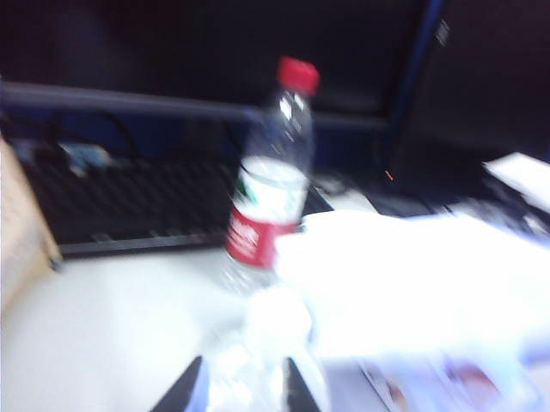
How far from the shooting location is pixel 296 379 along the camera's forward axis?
8.5 cm

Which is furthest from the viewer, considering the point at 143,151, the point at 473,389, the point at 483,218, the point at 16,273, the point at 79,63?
the point at 483,218

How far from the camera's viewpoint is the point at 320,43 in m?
0.516

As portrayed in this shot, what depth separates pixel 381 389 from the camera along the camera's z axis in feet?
1.044

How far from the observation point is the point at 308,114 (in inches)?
13.33

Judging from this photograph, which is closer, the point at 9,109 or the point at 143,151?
the point at 9,109

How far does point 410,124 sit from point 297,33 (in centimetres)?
26.9

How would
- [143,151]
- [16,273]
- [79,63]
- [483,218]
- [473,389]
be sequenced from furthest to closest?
[483,218] > [143,151] > [79,63] > [16,273] > [473,389]

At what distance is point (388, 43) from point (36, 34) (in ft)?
1.525

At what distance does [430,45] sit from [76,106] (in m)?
0.510

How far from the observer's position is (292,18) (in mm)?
473

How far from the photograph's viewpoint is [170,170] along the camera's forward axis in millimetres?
500

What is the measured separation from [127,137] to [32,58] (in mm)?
247

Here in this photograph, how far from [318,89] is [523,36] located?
35.3 centimetres

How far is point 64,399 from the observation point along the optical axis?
0.256m

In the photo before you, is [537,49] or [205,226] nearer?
[205,226]

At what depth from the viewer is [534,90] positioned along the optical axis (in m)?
0.671

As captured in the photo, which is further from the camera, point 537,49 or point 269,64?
point 537,49

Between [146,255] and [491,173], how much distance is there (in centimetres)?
55.5

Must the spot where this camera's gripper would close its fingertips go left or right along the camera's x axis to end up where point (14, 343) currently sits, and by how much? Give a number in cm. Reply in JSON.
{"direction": "left", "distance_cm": 18.5}

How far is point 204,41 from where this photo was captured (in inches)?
16.52

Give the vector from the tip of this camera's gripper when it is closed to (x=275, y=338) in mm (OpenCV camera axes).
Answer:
(6, 25, 93)

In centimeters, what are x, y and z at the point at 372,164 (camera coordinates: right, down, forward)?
(16.9, -8.0, 73.0)

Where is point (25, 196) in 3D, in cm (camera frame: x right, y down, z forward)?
(-20.8, -0.8, 31.7)

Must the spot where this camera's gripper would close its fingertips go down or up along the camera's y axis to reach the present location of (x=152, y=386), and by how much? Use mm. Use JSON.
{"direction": "down", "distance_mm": 91}

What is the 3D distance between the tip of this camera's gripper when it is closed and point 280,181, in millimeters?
257

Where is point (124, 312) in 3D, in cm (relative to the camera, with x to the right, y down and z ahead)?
(-13.6, 9.0, 33.6)
